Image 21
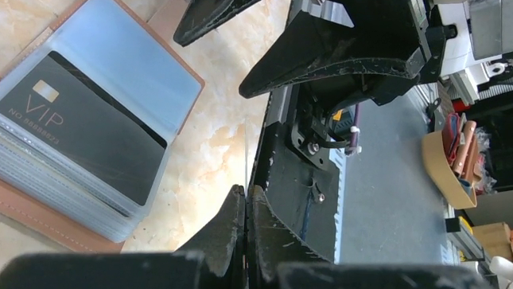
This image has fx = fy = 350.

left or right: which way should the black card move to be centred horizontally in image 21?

right

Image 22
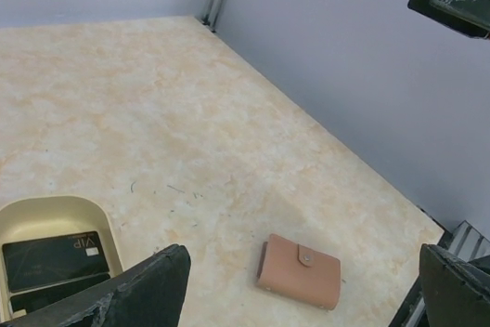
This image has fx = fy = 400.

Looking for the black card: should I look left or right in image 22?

left

